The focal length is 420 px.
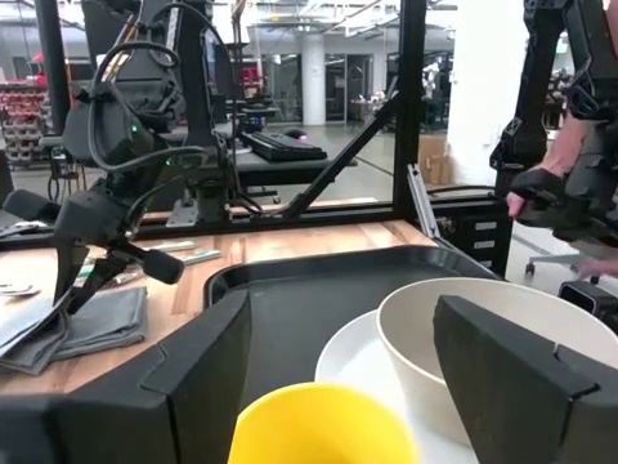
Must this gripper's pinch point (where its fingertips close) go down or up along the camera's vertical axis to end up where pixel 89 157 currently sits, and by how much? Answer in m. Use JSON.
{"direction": "up", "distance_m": 0.086}

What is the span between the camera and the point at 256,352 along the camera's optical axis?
16.28 inches

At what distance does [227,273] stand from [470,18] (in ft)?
14.152

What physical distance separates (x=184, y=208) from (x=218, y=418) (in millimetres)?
788

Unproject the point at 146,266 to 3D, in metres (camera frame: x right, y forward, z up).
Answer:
(-0.173, 0.439, -0.036)

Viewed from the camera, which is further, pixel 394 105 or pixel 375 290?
pixel 394 105

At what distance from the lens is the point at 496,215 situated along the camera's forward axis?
2.874 ft

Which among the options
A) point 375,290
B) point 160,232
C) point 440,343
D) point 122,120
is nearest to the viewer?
point 440,343

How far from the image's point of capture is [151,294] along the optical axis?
544 mm

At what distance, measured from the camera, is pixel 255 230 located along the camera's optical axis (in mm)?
790

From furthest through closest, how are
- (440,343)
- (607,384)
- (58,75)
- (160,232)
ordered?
(58,75) > (160,232) > (440,343) > (607,384)

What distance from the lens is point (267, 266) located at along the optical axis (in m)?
0.574

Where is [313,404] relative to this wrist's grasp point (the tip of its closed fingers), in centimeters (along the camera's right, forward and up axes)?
(-0.6, 12.8, -7.8)

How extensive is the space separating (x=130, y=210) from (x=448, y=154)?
434.6 centimetres

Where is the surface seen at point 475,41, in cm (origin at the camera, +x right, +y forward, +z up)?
(157.7, 395.6, 179.7)

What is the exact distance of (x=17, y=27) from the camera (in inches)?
160.46

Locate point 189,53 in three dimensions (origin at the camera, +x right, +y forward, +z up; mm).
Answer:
(-182, 636, 273)

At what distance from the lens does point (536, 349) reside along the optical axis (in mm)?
72

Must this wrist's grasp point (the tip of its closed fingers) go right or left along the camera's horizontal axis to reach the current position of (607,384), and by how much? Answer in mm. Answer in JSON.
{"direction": "right", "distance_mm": 34}

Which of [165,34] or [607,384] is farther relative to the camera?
[165,34]

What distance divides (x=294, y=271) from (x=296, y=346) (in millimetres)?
172

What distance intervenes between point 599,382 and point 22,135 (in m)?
4.601

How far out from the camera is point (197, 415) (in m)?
0.068

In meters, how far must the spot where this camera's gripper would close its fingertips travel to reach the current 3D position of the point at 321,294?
0.421

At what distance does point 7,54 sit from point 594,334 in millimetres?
5324

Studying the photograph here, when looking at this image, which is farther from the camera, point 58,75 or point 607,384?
point 58,75

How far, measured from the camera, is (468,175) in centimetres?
420.5
